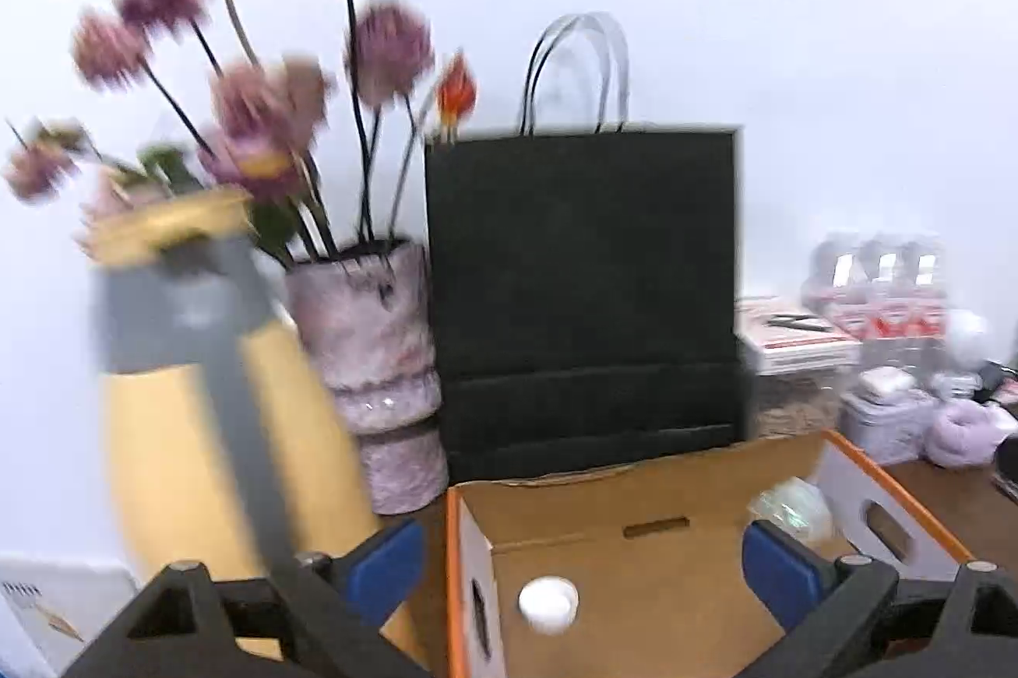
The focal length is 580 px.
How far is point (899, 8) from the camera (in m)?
0.475
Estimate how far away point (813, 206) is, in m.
0.562
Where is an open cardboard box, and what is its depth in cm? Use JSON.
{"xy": [646, 506], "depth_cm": 46.8}
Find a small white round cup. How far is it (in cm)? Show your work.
Position in the image: (548, 603)
Edges: (517, 605), (578, 605)
Span in the image = 578 - 517 = 61 px
True span ≈ 4.3 cm
Depth = focal length * true span / span in the image = 580 * 4.3 / 61 = 40.9 cm
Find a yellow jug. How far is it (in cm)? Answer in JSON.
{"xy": [218, 420], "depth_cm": 16.4}
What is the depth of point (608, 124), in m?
0.504
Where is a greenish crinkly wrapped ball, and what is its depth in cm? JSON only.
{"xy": [794, 507], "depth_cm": 42.0}
